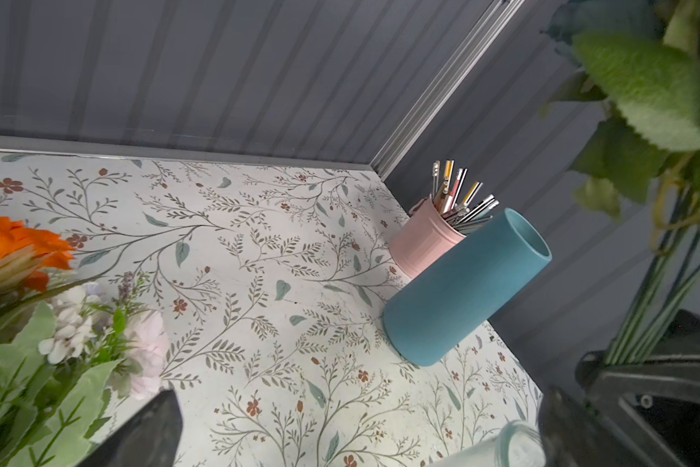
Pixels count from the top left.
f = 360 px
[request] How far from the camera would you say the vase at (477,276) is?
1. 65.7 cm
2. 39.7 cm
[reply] 2
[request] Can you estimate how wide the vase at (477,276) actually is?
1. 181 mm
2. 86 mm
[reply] 2
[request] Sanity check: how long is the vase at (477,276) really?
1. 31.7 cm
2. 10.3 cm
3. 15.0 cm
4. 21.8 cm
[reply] 4
